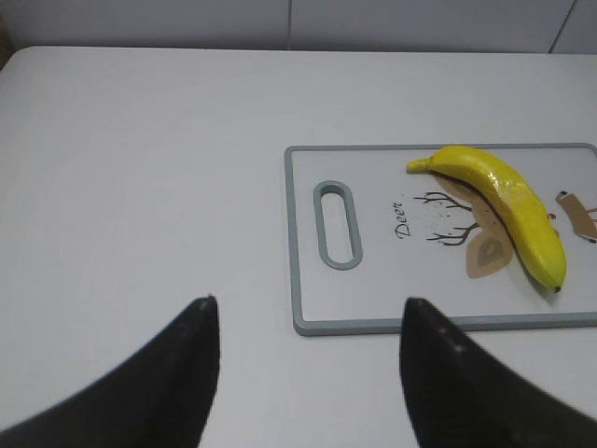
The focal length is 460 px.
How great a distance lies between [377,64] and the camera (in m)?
0.652

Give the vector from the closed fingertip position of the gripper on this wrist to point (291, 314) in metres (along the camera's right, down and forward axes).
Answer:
(-0.010, 0.055, 0.270)

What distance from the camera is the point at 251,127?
1.820 ft

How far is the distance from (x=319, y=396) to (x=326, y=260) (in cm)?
12.2

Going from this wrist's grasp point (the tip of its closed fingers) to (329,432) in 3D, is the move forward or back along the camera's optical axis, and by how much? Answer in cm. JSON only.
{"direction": "forward", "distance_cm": 20.9}

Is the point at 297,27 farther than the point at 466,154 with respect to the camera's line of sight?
Yes

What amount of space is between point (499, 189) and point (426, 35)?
316 mm

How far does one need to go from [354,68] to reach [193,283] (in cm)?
39.4

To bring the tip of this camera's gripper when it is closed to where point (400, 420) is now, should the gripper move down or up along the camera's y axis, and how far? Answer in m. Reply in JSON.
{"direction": "down", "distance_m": 0.120}

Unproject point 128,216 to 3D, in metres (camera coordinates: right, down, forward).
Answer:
(-0.172, 0.005, 0.458)

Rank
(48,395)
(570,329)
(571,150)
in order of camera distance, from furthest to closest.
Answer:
(571,150) → (570,329) → (48,395)

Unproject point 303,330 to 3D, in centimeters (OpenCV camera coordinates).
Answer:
(0.2, 9.9, 37.8)

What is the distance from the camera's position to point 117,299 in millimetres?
395

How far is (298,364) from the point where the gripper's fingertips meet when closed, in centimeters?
25.7

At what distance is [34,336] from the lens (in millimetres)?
371

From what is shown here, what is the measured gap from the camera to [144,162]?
0.510 metres

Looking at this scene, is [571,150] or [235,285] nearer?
[235,285]

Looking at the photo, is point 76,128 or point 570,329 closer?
point 570,329

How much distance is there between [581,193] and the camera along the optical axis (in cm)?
48.9

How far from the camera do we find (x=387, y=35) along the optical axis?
2.178 feet

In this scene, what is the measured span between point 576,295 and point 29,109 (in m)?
0.631

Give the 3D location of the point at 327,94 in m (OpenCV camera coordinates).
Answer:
(0.035, -0.153, 0.603)

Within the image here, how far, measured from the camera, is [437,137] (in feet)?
1.798

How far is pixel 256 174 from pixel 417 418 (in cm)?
41.7

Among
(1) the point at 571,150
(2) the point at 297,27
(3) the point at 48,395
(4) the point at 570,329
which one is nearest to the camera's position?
(3) the point at 48,395

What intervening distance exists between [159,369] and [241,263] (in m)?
0.342

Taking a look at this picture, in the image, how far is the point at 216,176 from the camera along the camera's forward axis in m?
0.498
